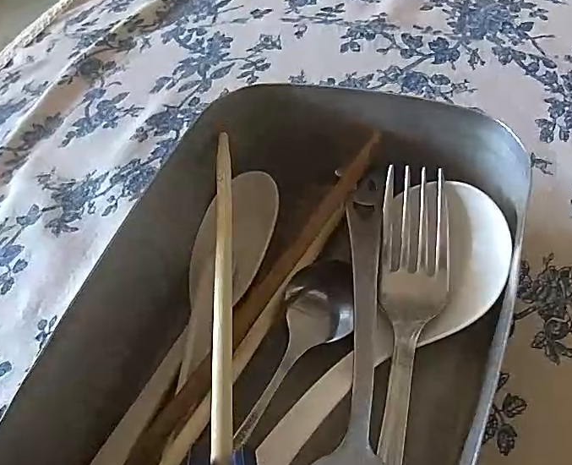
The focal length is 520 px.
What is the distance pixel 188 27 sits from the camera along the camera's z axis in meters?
0.379

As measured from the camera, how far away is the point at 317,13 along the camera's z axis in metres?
0.359

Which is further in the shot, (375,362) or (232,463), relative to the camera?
(375,362)

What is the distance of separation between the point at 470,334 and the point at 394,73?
0.570 feet

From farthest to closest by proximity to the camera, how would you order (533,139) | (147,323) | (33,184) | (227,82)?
(227,82) → (33,184) → (533,139) → (147,323)

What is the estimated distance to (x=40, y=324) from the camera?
215 mm

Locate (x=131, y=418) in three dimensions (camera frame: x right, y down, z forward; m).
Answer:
(-0.054, 0.064, 0.168)

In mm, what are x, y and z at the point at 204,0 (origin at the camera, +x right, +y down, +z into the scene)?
(-63, -202, 414)

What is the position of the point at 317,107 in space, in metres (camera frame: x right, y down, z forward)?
(0.013, -0.050, 0.204)

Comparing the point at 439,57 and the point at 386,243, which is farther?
the point at 439,57

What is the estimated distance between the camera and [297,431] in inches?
5.52

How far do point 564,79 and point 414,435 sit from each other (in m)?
0.231

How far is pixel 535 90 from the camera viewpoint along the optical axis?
26.9cm

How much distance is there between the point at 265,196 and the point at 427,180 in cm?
6.4

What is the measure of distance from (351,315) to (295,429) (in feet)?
0.166

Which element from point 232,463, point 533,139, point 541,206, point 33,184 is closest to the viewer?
point 232,463

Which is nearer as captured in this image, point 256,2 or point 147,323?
point 147,323

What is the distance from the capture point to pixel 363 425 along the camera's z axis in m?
0.145

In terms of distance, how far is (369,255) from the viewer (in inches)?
7.25

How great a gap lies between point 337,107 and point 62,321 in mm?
129

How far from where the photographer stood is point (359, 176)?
7.70 inches

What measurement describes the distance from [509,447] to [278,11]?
334 millimetres

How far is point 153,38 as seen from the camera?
0.377 m
